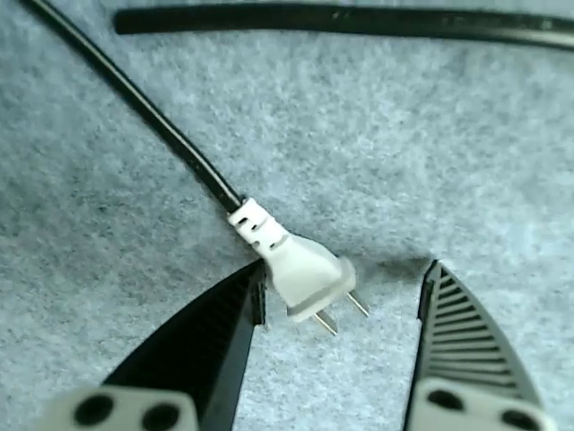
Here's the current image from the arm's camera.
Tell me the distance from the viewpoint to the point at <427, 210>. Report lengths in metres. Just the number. 0.111
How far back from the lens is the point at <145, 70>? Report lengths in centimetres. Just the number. 9.5
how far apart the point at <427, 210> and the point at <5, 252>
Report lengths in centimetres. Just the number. 14.0
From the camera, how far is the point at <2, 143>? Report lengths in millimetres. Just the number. 112
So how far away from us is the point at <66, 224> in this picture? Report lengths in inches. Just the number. 5.1
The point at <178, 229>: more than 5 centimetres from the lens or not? Yes.
